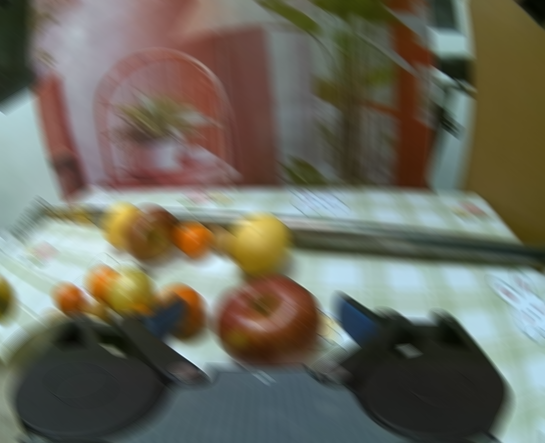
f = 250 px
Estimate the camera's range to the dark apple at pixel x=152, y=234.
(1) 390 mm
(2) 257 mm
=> 2
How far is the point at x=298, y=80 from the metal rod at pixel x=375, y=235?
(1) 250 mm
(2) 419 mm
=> 2
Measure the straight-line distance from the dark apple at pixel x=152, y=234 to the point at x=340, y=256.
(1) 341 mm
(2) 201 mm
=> 2
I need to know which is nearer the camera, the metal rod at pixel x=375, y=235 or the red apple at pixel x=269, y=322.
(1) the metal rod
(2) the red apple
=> 2
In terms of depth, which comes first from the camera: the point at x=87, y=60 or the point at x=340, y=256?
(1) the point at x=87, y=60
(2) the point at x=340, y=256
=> 2
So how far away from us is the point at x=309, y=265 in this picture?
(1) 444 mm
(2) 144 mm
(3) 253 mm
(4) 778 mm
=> 3
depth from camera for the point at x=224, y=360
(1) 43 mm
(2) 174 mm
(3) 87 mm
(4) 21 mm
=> 2
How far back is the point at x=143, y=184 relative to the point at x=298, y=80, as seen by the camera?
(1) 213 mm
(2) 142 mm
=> 1
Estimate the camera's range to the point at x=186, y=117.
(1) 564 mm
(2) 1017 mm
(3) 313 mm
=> 1
